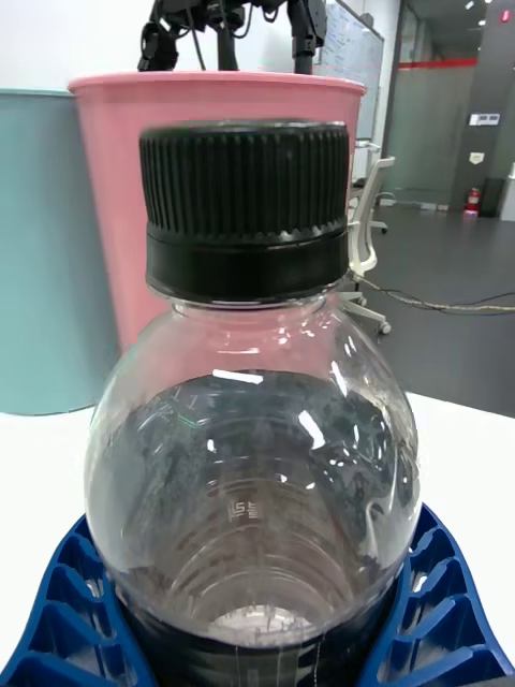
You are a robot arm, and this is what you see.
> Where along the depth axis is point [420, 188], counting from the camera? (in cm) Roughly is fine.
Roughly 607 cm
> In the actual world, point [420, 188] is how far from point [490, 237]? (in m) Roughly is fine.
Roughly 1.89 m
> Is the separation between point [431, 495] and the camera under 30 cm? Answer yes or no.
Yes
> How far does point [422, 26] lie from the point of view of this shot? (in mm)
Roughly 5468 mm
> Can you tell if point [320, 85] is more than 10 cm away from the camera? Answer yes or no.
Yes
